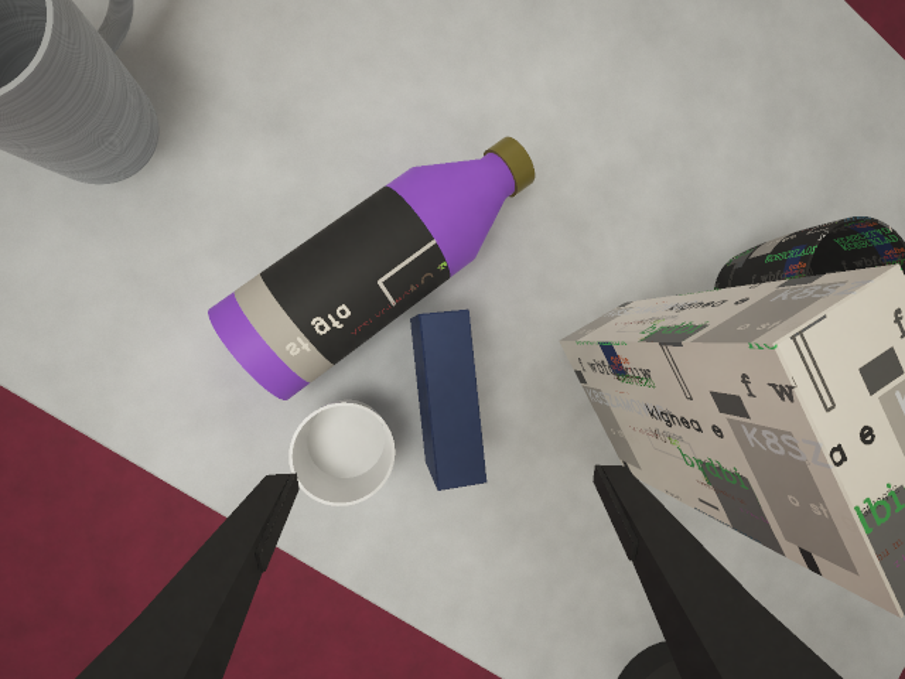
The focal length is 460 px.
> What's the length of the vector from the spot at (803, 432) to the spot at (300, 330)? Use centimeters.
20 cm
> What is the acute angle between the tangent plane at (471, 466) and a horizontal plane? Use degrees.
0 degrees
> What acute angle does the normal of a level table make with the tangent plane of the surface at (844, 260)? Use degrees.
3 degrees
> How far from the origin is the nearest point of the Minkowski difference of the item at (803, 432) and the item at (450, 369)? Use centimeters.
7 cm
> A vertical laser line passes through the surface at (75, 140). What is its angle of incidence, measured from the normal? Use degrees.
87 degrees
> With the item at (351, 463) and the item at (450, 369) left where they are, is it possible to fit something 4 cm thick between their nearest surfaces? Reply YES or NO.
NO
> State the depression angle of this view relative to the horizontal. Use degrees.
80 degrees
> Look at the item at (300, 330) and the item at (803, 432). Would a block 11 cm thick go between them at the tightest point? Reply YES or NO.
NO
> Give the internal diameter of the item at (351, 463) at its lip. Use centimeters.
5 cm
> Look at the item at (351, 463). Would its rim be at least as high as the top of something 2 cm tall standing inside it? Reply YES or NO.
YES
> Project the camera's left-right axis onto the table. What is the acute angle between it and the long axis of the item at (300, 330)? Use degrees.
37 degrees
